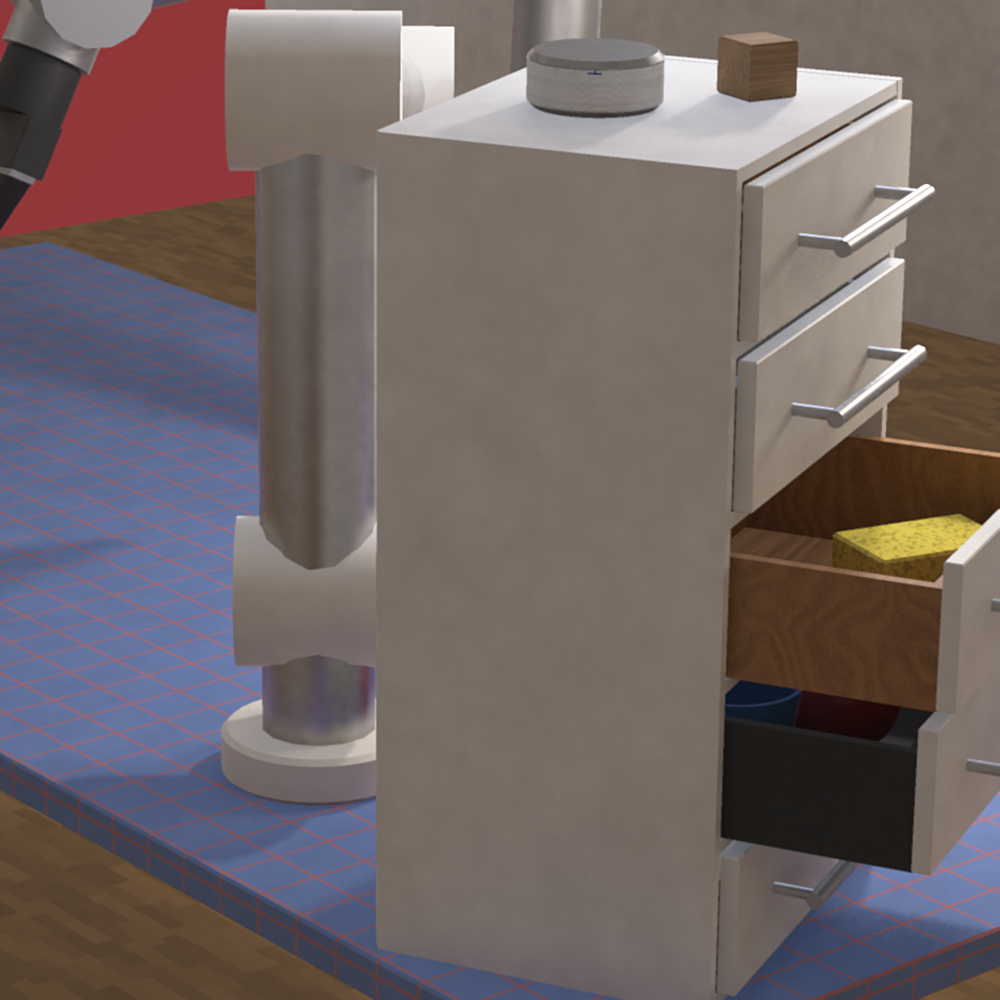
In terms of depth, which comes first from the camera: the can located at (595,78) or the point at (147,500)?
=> the can located at (595,78)
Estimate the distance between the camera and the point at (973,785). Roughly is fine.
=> ~2.2 m
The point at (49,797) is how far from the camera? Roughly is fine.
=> ~2.5 m
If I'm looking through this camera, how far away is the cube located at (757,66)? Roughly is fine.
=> ~2.2 m
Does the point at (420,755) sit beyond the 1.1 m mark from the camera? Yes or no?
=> yes
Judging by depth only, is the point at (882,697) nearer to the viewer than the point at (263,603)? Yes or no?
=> yes
